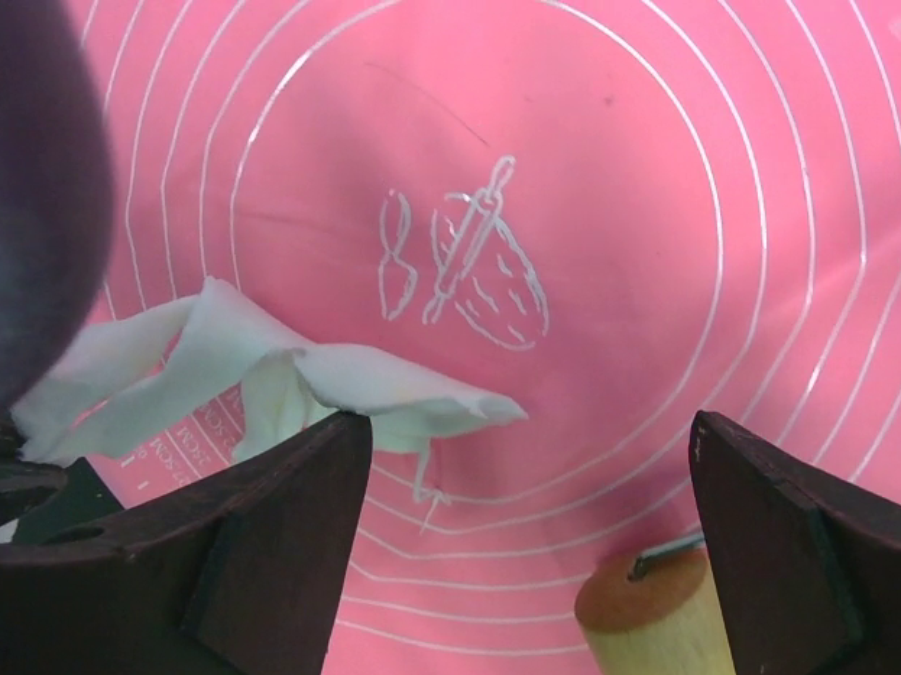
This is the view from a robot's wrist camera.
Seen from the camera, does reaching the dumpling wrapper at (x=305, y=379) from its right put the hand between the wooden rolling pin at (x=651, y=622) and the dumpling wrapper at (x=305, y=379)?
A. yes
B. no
A
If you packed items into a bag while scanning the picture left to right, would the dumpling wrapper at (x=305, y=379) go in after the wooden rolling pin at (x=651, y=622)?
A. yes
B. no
B
